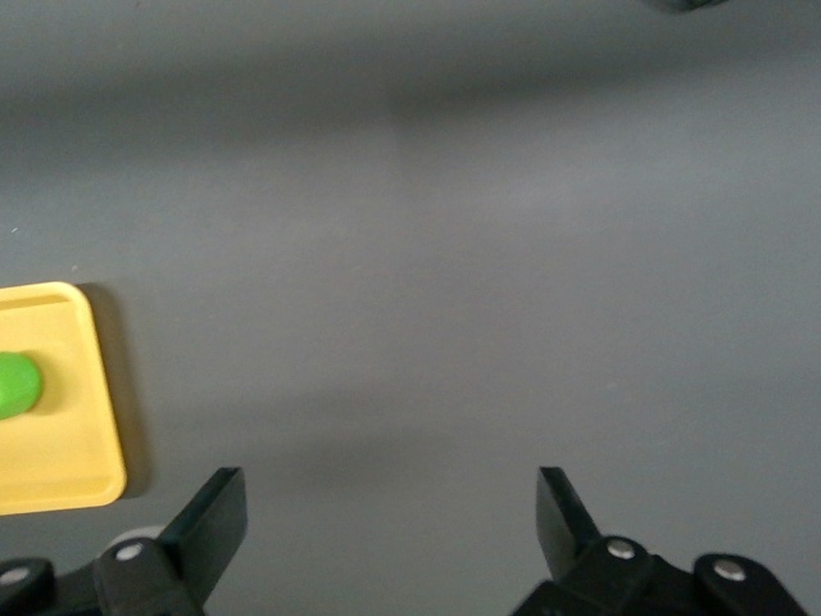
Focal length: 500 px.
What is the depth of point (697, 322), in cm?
53.0
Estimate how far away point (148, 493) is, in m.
0.600
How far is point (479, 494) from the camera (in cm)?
57.1
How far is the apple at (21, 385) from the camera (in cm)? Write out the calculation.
Physical span ≈ 7.0 cm
Opposite edges: (21, 353), (21, 413)
Span in pixels = 413 − 353 = 60 px
Distance = focal length × physical span ÷ span in pixels = 500 × 7.0 ÷ 60 = 58.3 cm
